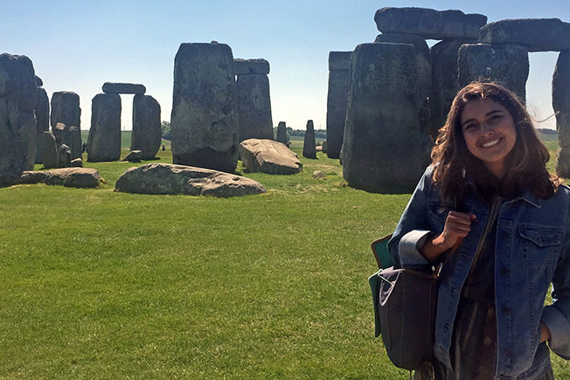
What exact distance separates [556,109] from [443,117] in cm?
268

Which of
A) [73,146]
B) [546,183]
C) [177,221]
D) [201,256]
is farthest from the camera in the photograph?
[73,146]

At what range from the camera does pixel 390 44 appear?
1068 centimetres

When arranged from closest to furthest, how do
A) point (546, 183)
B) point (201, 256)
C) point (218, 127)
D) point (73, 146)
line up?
point (546, 183), point (201, 256), point (218, 127), point (73, 146)

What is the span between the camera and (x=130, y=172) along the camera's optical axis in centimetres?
1015

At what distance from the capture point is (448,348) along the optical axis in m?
1.56

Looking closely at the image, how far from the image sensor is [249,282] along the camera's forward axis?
4.58m

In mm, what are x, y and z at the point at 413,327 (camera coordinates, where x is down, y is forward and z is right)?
(425, 1586, 400)

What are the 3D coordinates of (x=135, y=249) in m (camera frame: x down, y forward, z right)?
(0.65, 5.57, -1.65)

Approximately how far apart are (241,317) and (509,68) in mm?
8354

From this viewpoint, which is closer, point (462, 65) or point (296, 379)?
point (296, 379)

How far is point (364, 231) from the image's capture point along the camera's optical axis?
254 inches

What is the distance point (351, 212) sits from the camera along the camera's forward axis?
25.1ft

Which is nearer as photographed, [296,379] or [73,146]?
[296,379]

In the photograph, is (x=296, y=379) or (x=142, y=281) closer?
(x=296, y=379)

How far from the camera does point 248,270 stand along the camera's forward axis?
16.1 feet

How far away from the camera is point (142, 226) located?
6560 millimetres

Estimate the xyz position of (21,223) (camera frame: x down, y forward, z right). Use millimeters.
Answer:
(443, 6797, -3542)

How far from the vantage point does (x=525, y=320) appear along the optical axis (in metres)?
1.47

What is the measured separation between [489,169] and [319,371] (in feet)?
6.43

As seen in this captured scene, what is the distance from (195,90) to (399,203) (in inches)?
245

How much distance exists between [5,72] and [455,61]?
11.3 m

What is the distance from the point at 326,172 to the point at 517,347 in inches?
501
